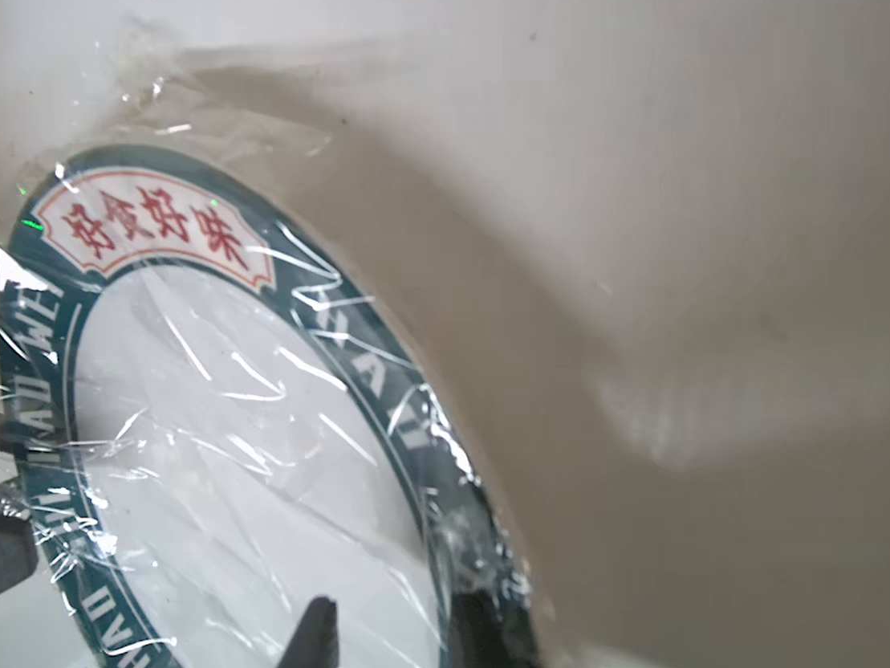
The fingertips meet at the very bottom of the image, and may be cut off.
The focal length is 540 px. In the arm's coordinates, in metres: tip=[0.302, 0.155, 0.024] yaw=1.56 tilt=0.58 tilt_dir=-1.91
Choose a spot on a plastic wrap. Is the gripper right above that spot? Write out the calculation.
Plastic wrap: at (244, 466)
Going straight down, the gripper lands at: (419, 585)
Gap right in the image ≈ -0.045 m
Gap up in the image ≈ 0.011 m
Image right, in the arm's axes = (cos(yaw), sin(yaw)) = (cos(1.56), sin(1.56)) = (0.011, 1.000)
Image up, in the arm's axes = (-sin(yaw), cos(yaw)) = (-1.000, 0.011)
Move = gap right × image right + gap up × image up = -0.045 × (0.011, 1.000) + 0.011 × (-1.000, 0.011) = (-0.011, -0.045) m
Goal = tip + move = (0.302, 0.155) + (-0.011, -0.045) = (0.291, 0.110) m
Distance to move = √((-0.011)² + (-0.045)²) = 0.046 m
Lined up (within 0.02 m)? 0.046 ≥ 0.02, so no
